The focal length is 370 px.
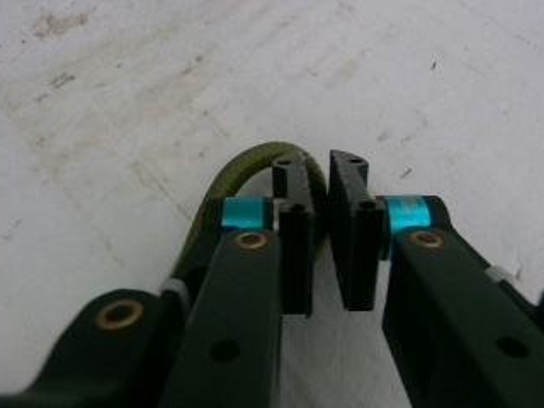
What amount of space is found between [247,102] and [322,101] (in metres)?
0.026

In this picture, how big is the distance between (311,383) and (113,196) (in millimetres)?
80

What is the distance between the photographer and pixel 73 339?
0.054 metres

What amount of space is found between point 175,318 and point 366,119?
0.090 m

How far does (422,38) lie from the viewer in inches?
5.37

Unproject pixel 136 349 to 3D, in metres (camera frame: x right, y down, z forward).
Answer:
(-0.019, 0.020, 0.052)

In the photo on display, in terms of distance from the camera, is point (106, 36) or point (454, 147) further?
point (106, 36)

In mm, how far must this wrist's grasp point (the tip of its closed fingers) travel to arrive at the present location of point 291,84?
53

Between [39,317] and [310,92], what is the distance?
107mm

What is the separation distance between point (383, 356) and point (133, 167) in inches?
3.66

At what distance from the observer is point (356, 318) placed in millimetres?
97

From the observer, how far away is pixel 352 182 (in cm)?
8.5

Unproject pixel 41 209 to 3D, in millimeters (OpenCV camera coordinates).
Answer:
(-71, 2, 117)

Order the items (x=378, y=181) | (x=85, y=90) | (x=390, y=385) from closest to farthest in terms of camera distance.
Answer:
(x=390, y=385) → (x=378, y=181) → (x=85, y=90)

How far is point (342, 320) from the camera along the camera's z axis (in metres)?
0.097

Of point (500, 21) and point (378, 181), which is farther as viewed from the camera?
point (500, 21)

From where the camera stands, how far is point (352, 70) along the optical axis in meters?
0.132

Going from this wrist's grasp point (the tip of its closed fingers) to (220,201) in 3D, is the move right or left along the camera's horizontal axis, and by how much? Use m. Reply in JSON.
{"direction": "left", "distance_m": 0.026}

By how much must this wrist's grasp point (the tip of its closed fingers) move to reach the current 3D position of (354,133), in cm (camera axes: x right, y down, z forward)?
(1.4, -3.0, 0.9)

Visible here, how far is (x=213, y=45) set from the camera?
14.1 cm

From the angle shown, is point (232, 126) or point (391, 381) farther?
point (232, 126)

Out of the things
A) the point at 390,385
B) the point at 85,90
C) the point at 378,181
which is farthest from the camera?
the point at 85,90

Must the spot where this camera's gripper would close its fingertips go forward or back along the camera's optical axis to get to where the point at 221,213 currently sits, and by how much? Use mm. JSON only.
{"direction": "back", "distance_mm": 25}

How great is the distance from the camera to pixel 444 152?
116mm

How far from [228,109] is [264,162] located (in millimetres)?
34

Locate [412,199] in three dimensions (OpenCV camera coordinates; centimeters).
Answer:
(3.2, -0.1, 8.4)

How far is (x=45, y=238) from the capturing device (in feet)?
0.369
